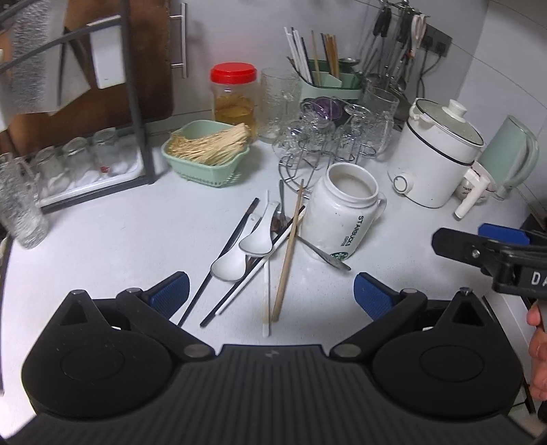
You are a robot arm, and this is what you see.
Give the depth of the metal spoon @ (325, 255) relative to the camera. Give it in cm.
Roughly 33.0 cm

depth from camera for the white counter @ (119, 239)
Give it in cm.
Roughly 34.4 cm

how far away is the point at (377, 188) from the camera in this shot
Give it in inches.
Roughly 11.8 in

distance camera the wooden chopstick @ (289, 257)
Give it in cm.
Roughly 35.6 cm

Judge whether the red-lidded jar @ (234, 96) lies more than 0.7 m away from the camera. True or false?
False

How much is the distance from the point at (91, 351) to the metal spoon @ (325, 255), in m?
Roughly 0.304 m

